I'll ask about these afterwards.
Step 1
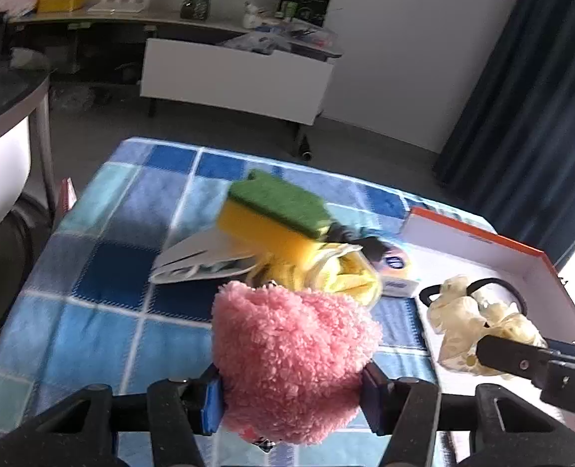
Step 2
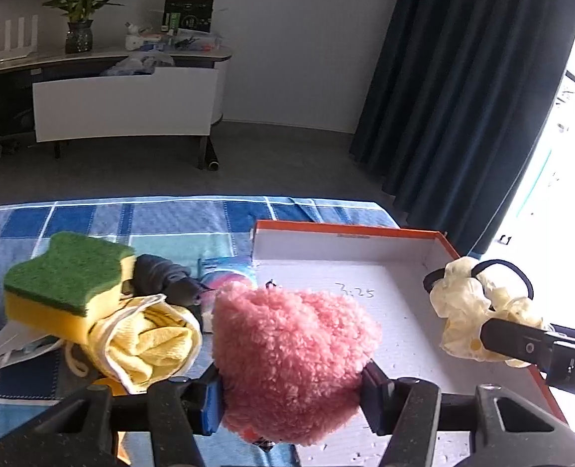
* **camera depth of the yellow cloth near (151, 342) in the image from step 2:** 0.23 m
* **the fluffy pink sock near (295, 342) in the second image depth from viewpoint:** 0.11 m
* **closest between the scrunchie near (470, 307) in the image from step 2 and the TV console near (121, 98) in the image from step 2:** the scrunchie
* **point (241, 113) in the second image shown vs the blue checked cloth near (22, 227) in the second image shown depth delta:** 1.25 m
